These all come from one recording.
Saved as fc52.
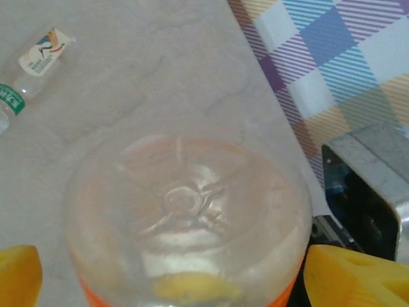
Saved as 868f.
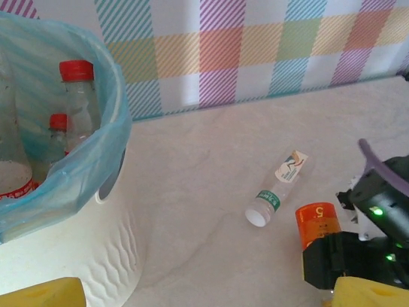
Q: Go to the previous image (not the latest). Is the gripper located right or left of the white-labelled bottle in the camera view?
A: right
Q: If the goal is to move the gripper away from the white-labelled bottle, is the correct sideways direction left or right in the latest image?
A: left
